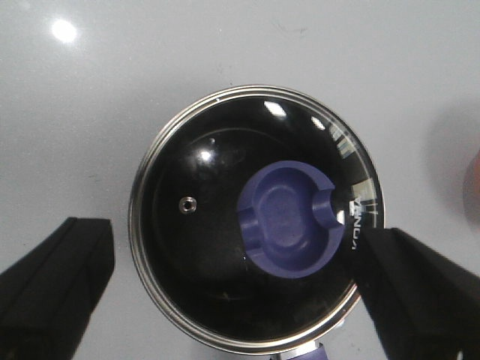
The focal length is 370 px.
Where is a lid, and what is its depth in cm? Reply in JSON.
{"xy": [199, 274], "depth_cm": 29.6}
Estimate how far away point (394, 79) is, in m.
0.370
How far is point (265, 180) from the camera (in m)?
0.187
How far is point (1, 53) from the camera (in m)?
0.293
